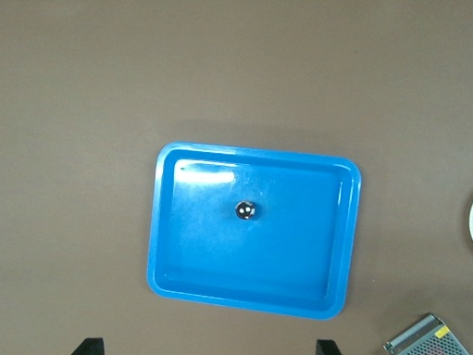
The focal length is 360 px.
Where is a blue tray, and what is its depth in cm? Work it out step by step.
Pixel: (281, 260)
Edge pixels: (151, 218), (353, 240)
Apparent size = √((353 - 151)² + (240 - 218)²) = 203 px
Real size ≈ 33.6 cm
Distance = focal length · real size / apparent size = 360 · 33.6 / 203 = 59.6 cm
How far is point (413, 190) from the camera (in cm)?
58.6
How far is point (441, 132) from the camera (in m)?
0.575
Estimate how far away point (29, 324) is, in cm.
67.7
